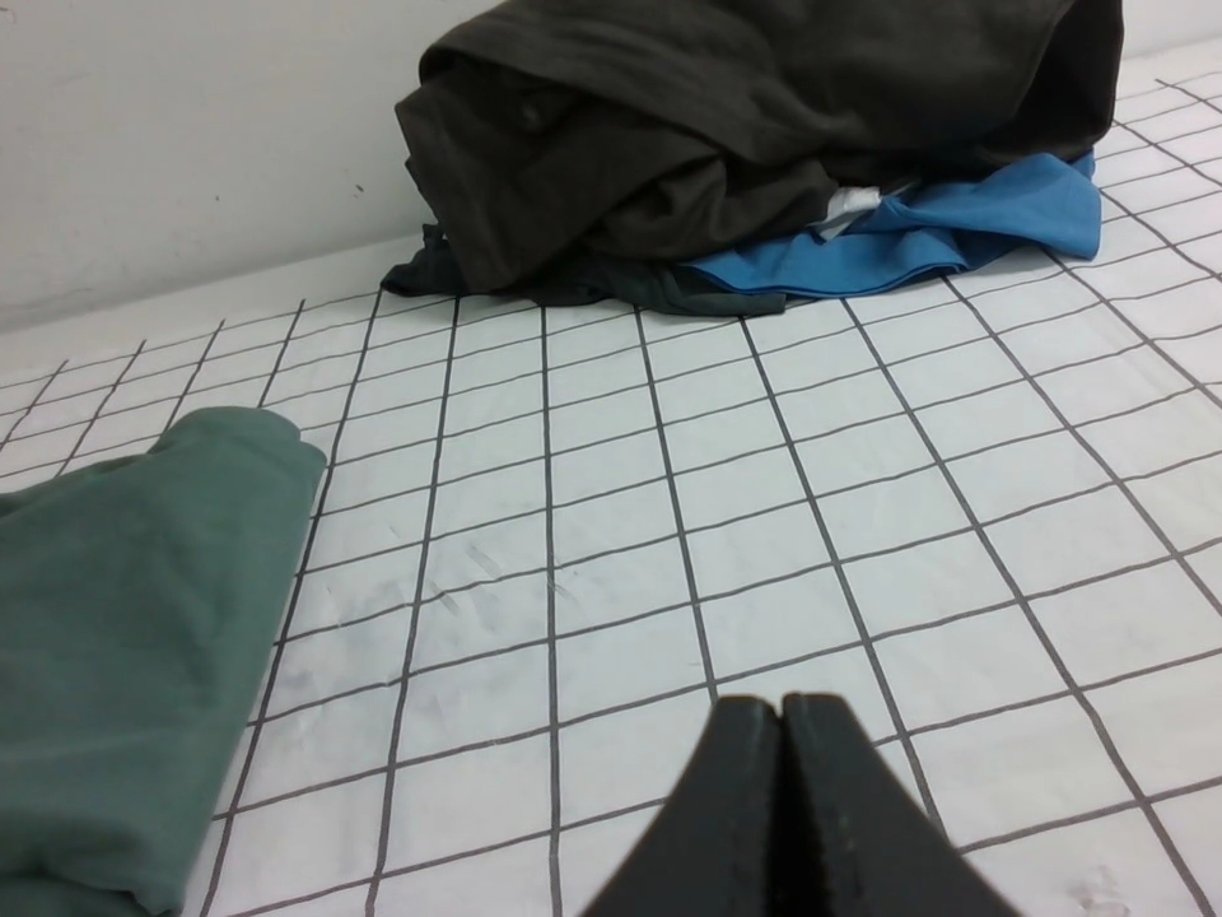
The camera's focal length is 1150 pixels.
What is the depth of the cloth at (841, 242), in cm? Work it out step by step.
Real span ~ 19.6 cm
Endpoints: (690, 267), (1100, 200)
Span in the image = sqrt((1100 - 690)**2 + (267 - 200)**2) = 415 px
Distance from the camera = focal length * real span / span in the image = 1150 * 19.6 / 415 = 54.3 cm
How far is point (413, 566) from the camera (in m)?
0.424
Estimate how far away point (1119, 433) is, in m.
0.401
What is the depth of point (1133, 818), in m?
0.272
